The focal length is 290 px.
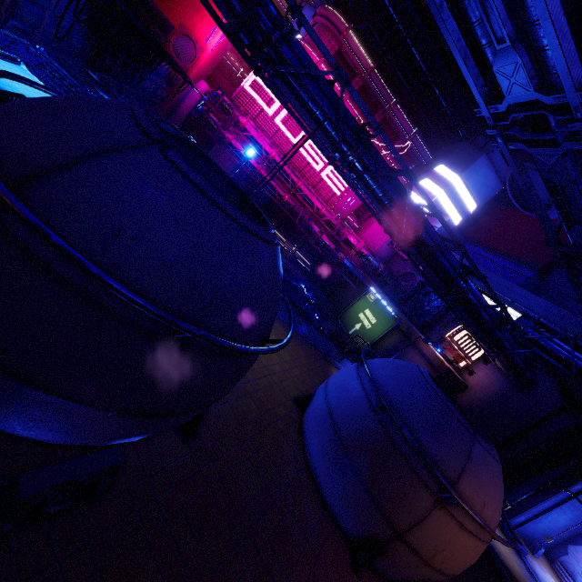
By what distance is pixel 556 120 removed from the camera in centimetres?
690

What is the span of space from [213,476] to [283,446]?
11.2 feet

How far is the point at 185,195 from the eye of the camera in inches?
185

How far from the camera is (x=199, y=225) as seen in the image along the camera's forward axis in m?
4.75

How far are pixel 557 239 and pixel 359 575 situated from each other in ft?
38.3

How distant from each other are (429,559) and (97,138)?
42.5ft

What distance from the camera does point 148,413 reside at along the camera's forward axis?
5051 millimetres

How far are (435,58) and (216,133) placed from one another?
111 feet

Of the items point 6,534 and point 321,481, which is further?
point 321,481

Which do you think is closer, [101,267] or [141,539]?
[101,267]

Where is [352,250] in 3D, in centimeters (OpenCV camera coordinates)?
(791, -521, 3750)

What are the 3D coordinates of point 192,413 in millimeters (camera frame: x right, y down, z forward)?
(-2058, 2551, 6070)

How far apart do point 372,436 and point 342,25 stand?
145 ft

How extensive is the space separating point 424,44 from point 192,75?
1323 inches

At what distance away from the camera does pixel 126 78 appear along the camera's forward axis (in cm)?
2919

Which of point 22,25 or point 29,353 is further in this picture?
point 22,25

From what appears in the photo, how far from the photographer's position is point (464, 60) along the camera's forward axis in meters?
6.47

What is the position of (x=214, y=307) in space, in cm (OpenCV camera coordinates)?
(-130, 28, 492)

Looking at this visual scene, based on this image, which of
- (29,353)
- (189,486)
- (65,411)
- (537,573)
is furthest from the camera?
(537,573)

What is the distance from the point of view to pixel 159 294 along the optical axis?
4336 mm

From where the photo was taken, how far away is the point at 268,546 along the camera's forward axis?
707 centimetres

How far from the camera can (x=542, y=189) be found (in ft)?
76.8

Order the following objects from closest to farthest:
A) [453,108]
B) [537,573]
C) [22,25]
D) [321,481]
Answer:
[321,481] → [22,25] → [537,573] → [453,108]
